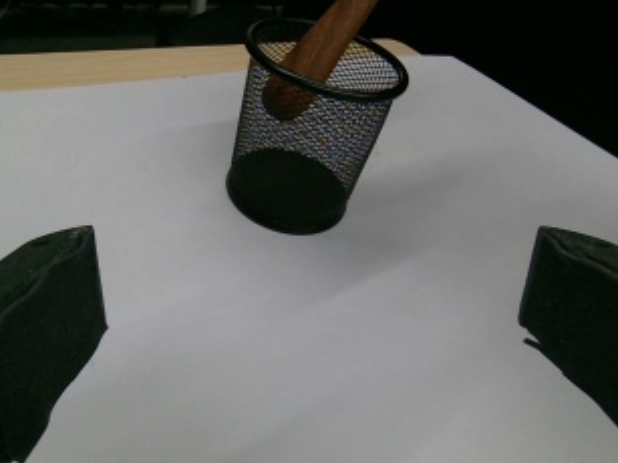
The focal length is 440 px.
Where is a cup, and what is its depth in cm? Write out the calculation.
Position in the image: (300, 156)
Edge pixels: (240, 109), (371, 150)
Size in the image = √((371 - 240)² + (150 - 109)²) = 137 px
Physical size ≈ 7.7 cm
Distance from the camera = focal length · physical size / size in the image = 440 · 7.7 / 137 = 24.7 cm
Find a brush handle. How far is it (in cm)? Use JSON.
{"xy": [311, 59], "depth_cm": 24.4}
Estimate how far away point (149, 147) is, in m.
0.298
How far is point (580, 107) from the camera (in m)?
0.601
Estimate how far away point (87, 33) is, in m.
1.845
